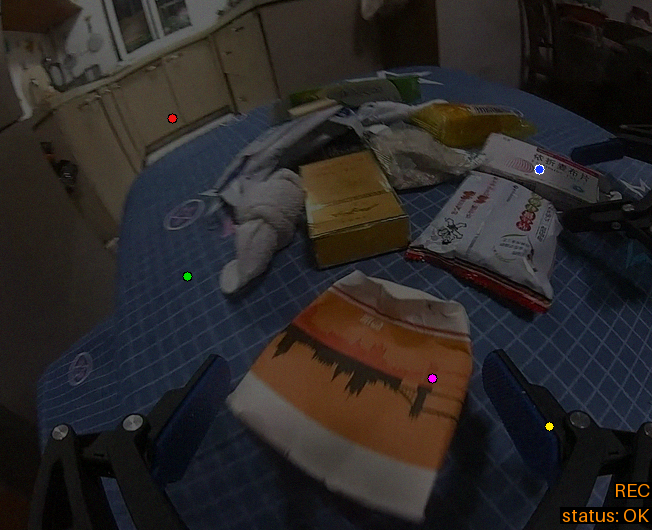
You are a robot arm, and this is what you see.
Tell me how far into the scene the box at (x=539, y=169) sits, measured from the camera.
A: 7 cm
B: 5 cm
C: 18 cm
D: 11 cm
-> C
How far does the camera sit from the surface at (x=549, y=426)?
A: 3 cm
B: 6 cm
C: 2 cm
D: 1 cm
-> B
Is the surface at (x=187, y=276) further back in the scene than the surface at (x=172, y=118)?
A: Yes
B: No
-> B
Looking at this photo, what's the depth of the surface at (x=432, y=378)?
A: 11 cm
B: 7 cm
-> A
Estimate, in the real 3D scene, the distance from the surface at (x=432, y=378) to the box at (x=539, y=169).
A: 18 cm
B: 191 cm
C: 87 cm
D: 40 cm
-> A
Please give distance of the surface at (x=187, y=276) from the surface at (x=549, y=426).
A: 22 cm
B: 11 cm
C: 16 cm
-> A
